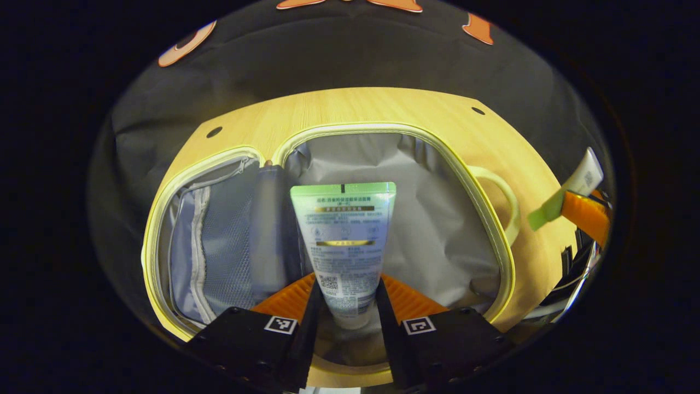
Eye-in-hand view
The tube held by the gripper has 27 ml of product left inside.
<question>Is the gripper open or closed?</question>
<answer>The gripper is closed around a tube.</answer>
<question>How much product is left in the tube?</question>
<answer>The tube has 27 ml of product left.</answer>
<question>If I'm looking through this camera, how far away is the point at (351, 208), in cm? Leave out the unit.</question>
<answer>7.6</answer>
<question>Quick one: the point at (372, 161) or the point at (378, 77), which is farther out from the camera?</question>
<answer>point at (378, 77)</answer>
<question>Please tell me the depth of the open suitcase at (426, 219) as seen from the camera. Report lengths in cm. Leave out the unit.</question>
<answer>20.7</answer>
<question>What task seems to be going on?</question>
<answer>The gripper seems to be packing a tube into an open case or taking it out.</answer>
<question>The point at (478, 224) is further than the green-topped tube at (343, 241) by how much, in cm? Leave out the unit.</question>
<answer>7.8</answer>
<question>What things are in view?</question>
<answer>A gripper with orange fingers, a tube with a green end, an open case with a grey lining and a wooden surface are in view.</answer>
